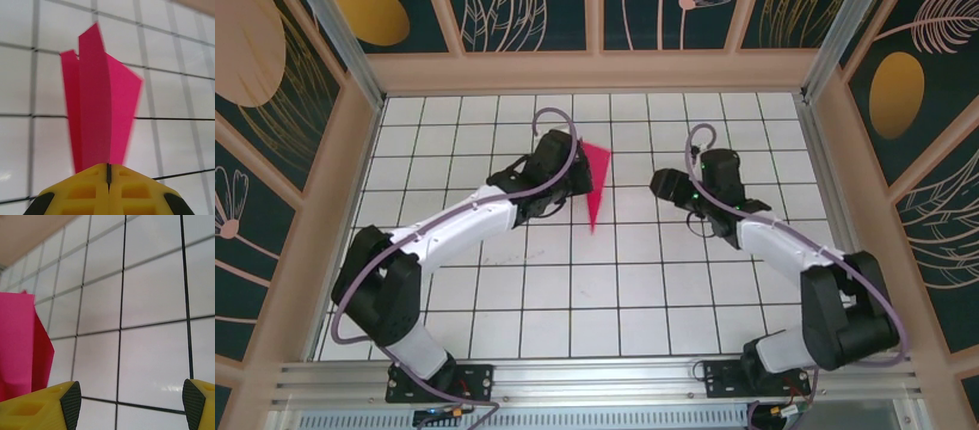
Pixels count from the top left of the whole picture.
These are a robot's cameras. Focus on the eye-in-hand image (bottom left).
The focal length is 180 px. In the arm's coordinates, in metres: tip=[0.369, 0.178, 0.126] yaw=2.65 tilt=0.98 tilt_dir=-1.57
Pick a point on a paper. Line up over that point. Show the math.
Paper: at (11, 340)
Spot straight below the gripper: (196, 389)
Gap right in the image ≈ -0.138 m
Gap up in the image ≈ 0.048 m
Image right, in the arm's axes = (cos(yaw), sin(yaw)) = (cos(2.65), sin(2.65)) = (-0.882, 0.472)
Image up, in the arm's axes = (-sin(yaw), cos(yaw)) = (-0.472, -0.882)
Move = gap right × image right + gap up × image up = -0.138 × (-0.882, 0.472) + 0.048 × (-0.472, -0.882) = (0.099, -0.107) m
Target = tip + move = (0.369, 0.178) + (0.099, -0.107) = (0.468, 0.071) m
Length of the move = √(0.099² + (-0.107)²) = 0.146 m
Lined up already (within 0.02 m)? 0.146 ≥ 0.02, so no
